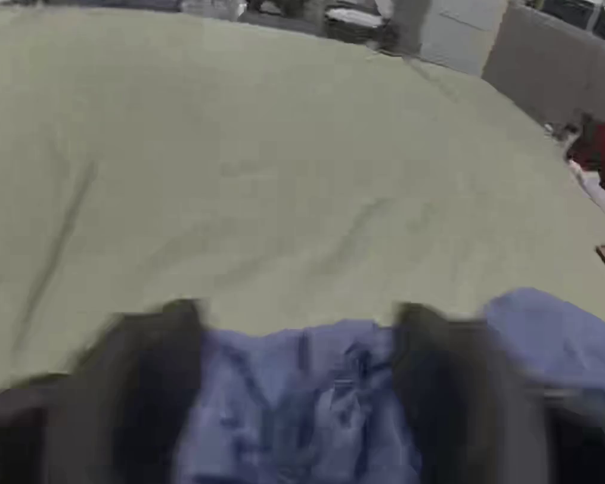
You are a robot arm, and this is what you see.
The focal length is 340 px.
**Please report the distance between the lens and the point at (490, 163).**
Around 0.577 m

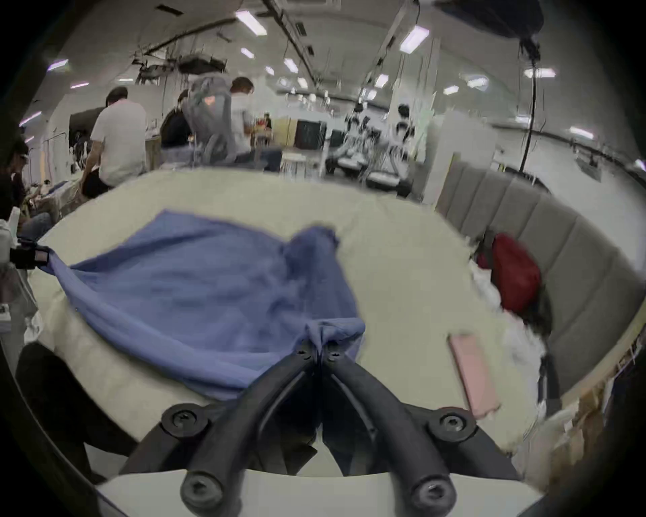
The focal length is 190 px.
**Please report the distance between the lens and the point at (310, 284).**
Around 0.304 m

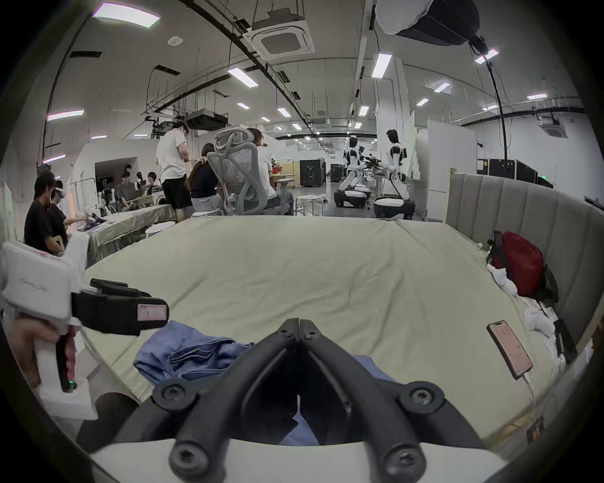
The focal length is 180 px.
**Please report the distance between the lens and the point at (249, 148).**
Around 1.146 m

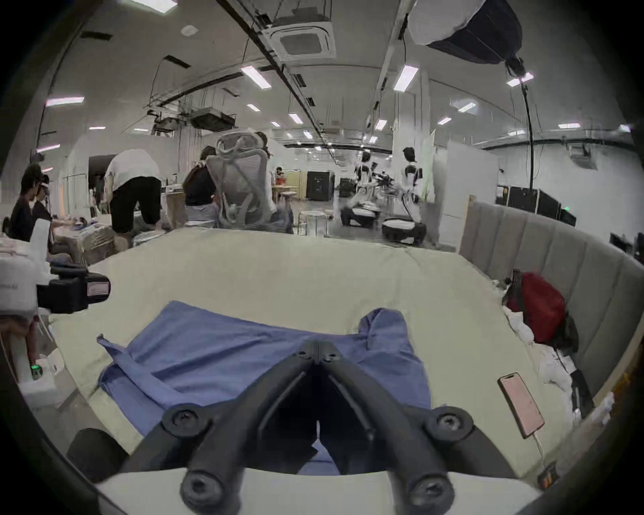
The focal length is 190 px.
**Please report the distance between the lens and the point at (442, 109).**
Around 4.382 m

